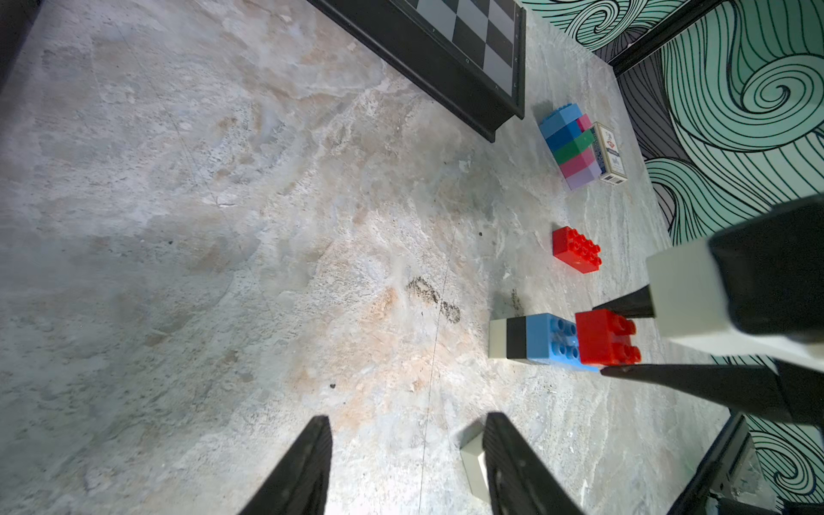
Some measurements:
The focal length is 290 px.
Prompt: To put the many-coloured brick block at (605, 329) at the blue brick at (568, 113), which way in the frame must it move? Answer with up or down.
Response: Up

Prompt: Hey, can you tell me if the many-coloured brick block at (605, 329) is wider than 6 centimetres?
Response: No

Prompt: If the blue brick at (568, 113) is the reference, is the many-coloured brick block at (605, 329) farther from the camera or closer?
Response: Closer

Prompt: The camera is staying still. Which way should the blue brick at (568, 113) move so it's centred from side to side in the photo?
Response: Left

